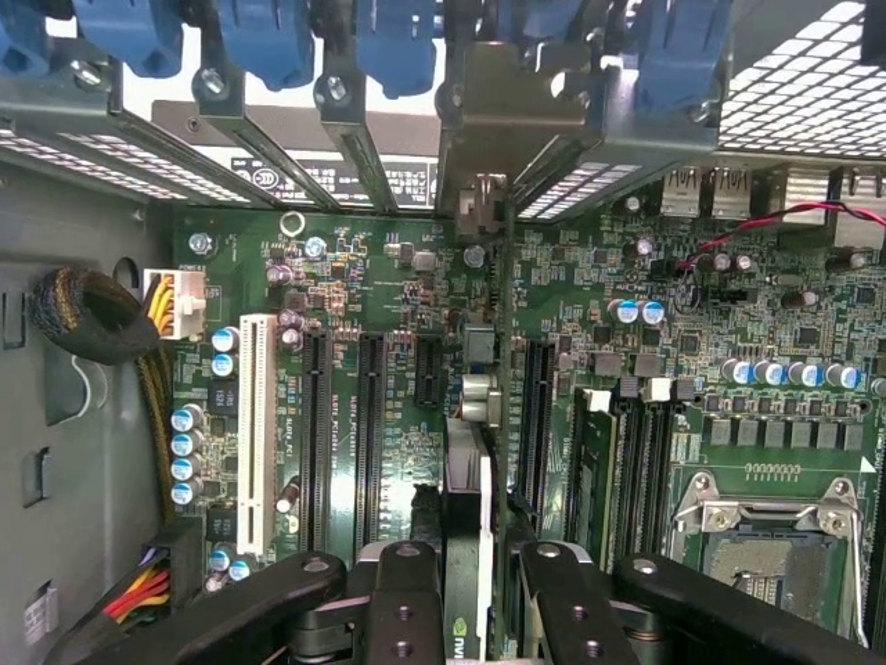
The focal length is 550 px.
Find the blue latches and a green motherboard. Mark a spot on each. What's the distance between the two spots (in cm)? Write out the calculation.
Blue latches: at (265, 33), depth ≈ 7.6 cm
Green motherboard: at (348, 277), depth ≈ 20.0 cm
Gap in the image plane ≈ 2.3 cm
Depth gap = 20.0 − 7.6 = 12.4 cm
Straight-line distance = √(gap in the image plane² + depth gap²) = √(2.3² + 12.4²) = 12.6 cm
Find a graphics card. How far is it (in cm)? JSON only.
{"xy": [469, 514], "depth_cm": 12.9}
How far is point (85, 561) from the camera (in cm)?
16.5
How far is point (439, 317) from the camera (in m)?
0.202
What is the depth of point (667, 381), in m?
0.188
